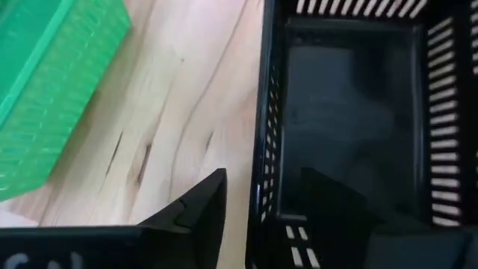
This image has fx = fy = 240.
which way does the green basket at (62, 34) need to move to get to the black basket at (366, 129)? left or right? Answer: right
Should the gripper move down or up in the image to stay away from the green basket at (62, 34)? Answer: down
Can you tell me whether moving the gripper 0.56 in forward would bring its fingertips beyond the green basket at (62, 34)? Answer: no
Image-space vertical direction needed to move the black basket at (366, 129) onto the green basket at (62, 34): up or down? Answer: up
